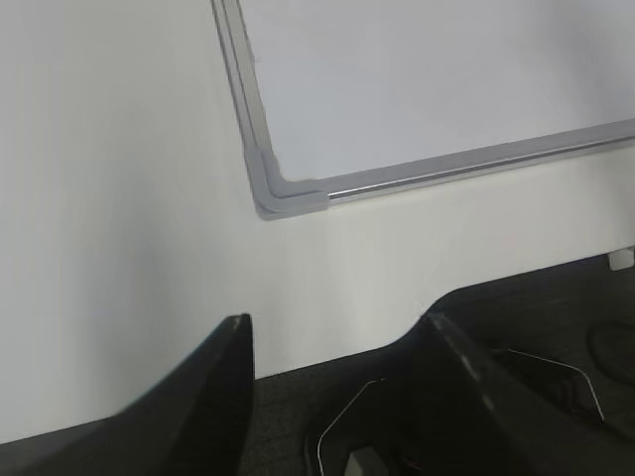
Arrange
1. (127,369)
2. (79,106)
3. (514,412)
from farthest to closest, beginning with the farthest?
(79,106)
(127,369)
(514,412)

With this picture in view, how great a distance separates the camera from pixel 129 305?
0.305 meters

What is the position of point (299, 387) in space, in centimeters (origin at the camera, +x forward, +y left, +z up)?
(95.4, 3.6, -32.2)

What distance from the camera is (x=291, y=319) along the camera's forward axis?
31.0cm

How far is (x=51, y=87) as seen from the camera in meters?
0.337

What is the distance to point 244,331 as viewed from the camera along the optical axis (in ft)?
0.357

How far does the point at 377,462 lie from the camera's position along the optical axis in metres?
0.836

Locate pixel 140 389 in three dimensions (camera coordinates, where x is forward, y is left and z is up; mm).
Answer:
(293, 106, -100)

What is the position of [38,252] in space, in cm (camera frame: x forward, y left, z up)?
(30.9, 17.5, -1.9)

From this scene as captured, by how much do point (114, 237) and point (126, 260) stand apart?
0.056ft

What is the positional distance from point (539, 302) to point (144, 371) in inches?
40.96

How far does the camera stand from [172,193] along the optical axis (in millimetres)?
325

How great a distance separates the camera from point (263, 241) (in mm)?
321

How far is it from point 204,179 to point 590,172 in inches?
10.68

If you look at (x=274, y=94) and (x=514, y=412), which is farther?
(x=274, y=94)

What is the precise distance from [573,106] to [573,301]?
922 mm

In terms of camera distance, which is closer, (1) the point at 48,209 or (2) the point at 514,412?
(2) the point at 514,412

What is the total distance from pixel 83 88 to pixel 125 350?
18.0cm

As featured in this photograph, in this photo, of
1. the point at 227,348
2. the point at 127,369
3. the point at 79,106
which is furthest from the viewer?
the point at 79,106

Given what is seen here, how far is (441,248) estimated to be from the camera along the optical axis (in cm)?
32.9

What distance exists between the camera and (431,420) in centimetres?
10.6

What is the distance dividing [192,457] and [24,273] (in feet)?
0.927

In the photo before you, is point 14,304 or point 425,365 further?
point 14,304
